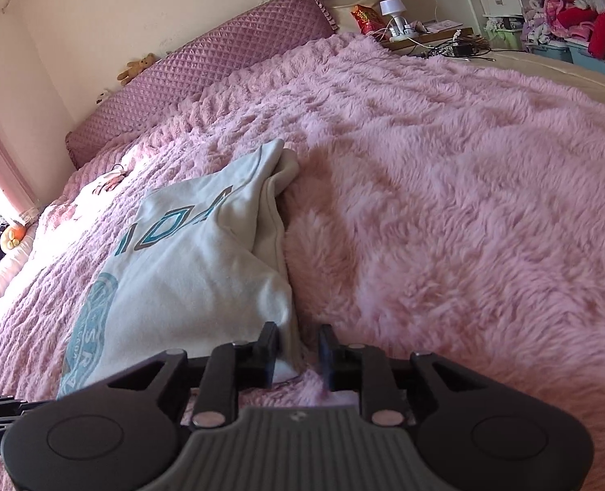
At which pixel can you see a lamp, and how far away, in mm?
[392, 7], 940 mm

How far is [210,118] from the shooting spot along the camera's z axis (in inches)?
51.88

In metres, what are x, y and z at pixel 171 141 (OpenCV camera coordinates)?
(-0.650, -0.524, 1.362)

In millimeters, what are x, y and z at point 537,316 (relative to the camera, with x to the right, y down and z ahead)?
(95, 27, 94)

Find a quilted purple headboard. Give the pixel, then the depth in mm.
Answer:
(206, 63), 1574 mm

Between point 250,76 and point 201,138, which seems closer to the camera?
point 201,138

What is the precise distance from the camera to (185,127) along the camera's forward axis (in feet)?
4.44

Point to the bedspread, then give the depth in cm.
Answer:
(465,189), 17.3 cm

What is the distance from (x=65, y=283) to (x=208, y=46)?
1.69 meters

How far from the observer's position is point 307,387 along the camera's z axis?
4.22 inches

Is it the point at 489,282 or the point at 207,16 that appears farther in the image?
the point at 207,16

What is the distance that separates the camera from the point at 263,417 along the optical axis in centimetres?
6.0

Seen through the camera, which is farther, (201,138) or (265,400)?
(201,138)

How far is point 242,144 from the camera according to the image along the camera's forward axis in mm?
540

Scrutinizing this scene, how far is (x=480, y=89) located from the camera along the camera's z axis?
31.5cm

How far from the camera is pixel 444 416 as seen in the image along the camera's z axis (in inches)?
2.20

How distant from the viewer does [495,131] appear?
7.95 inches

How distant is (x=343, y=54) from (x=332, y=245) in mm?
1174

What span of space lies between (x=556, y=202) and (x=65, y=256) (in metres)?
0.98

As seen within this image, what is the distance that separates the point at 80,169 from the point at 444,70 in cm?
197.9
